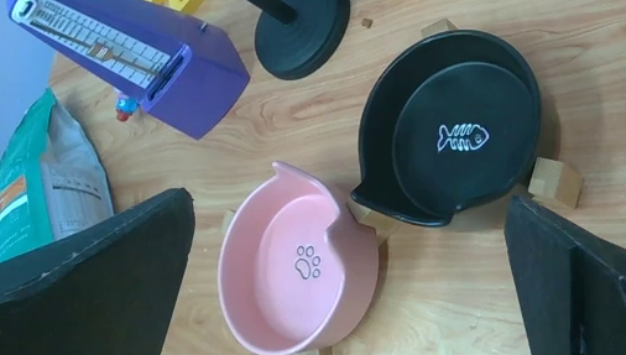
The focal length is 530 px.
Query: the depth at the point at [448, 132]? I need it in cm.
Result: 34.9
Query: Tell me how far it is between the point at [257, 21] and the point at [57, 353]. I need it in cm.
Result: 47.8
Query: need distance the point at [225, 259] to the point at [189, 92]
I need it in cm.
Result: 18.4
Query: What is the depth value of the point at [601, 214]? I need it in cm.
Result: 29.8
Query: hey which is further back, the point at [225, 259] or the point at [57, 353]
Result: point at [225, 259]
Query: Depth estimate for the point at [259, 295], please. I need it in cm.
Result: 42.8
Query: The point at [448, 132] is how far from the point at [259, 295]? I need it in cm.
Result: 19.6
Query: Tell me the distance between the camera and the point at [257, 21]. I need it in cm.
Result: 53.3
